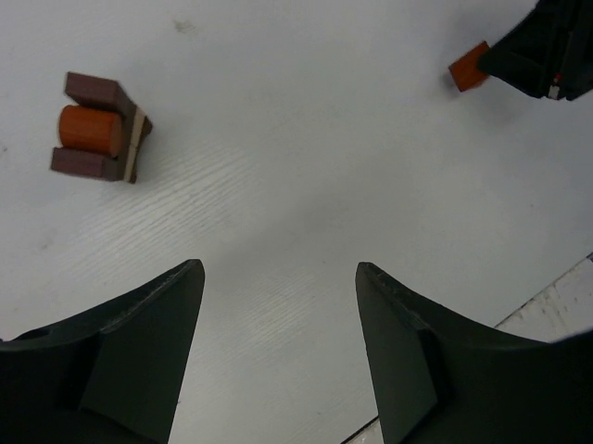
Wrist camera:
<question>which way to nudge the arm for the reddish-brown block at (468, 78), left or right</question>
<answer>right</answer>
<question>What distance along the pointing axis separates the jaws from the reddish-brown block at (468, 78)? Measure in centimeters. Round it. Digits only.</question>
<answer>25</answer>
